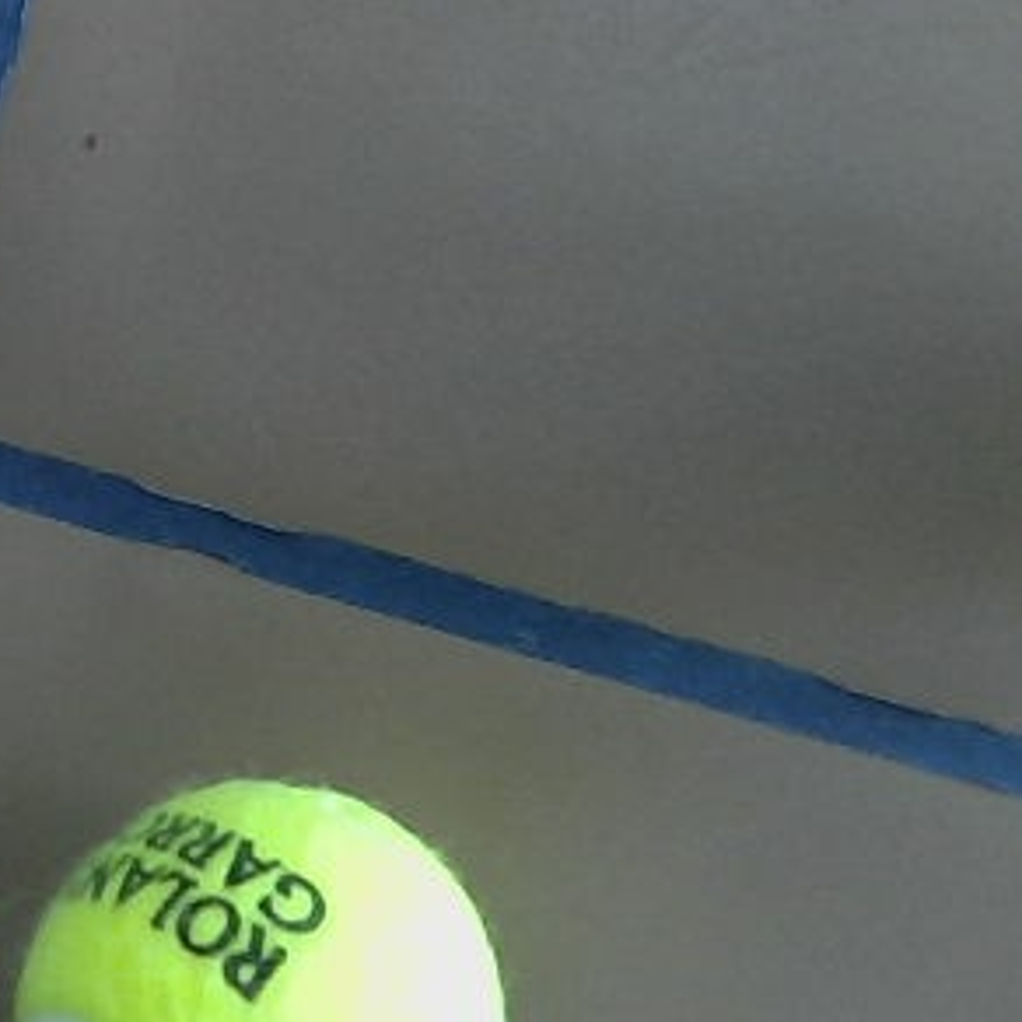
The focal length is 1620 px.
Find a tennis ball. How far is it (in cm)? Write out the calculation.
Location: (260, 1009)
Edge pixels: (19, 987), (498, 987)
Span in pixels = 498 − 19 = 479 px
True span ≈ 6.5 cm
Distance from the camera = focal length × true span / span in pixels = 1620 × 6.5 / 479 = 22.0 cm
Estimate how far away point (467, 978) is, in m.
0.217
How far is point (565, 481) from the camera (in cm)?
26.8
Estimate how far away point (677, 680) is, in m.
0.264
